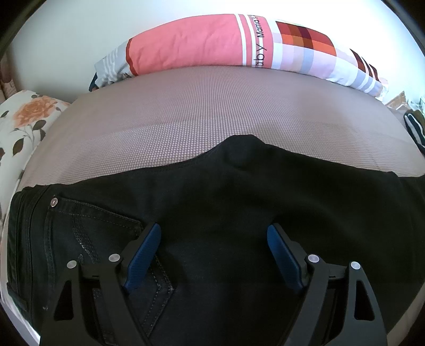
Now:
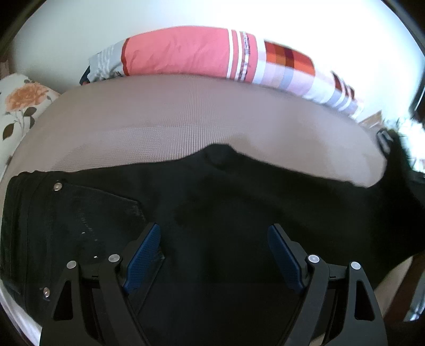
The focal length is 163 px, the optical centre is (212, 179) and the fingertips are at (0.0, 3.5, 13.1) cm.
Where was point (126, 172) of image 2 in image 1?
[132, 180]
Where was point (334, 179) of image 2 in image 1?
[369, 168]
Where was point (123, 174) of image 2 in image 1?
[128, 183]
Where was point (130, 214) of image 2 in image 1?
[133, 234]
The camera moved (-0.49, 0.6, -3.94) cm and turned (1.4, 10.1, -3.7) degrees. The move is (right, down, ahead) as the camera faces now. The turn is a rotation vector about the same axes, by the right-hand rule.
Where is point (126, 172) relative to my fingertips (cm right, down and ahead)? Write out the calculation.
In image 1: (132, 180)
Lens distortion: large, but it has little effect on this depth
Without the rotation = (132, 180) rotated by (-1.4, -10.1, 3.7) degrees = (93, 178)
Shift in x = 93 - 126 = -33 px
Pixels from centre = 93 - 212 = -119 px
Depth = (focal length · move right - pixels from centre · move ahead) / shift = (163 · (-0.49) - (-119) · (-3.94)) / (-33) = (-79.87 - 468.86) / (-33) = -548.73 / (-33) = 16.6 cm
Right of the camera ≈ -9.7 cm
Down from the camera ≈ -0.8 cm
Offset = (right, down, depth) - fingertips = (-9.7, -0.8, 16.6) - (0.0, 3.5, 13.1) = (-9.7, -4.3, 3.5) cm
Between the fingers? no
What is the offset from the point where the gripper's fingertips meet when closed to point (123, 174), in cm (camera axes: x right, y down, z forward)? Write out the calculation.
In image 1: (128, 183)
Lens distortion: large, but it has little effect on this depth
Without the rotation = (128, 183) rotated by (-1.4, -10.1, 3.7) degrees = (87, 181)
Shift in x = 87 - 123 = -36 px
Pixels from centre = 87 - 212 = -125 px
Depth = (focal length · move right - pixels from centre · move ahead) / shift = (163 · (-0.49) - (-125) · (-3.94)) / (-36) = (-79.87 - 492.5) / (-36) = -572.37 / (-36) = 15.9 cm
Right of the camera ≈ -9.7 cm
Down from the camera ≈ -0.5 cm
Offset = (right, down, depth) - fingertips = (-9.7, -0.5, 15.9) - (0.0, 3.5, 13.1) = (-9.7, -4.0, 2.8) cm
Between the fingers? no
